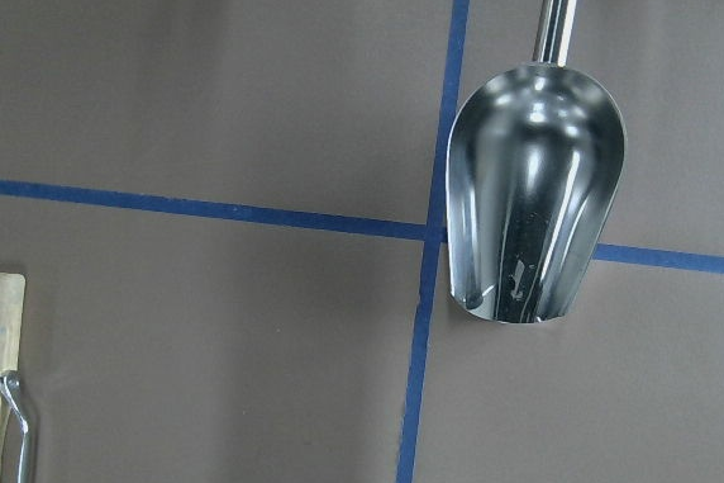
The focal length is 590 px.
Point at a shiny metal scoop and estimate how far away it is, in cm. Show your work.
Position in the image: (539, 209)
Opposite edges: (536, 37), (536, 322)
Span in the image = 322 - 37 = 285 px
True span ≈ 16.1 cm
Depth = focal length * true span / span in the image = 590 * 16.1 / 285 = 33.3 cm
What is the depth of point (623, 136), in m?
0.318
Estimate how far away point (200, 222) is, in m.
0.375
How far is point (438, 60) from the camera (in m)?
0.369
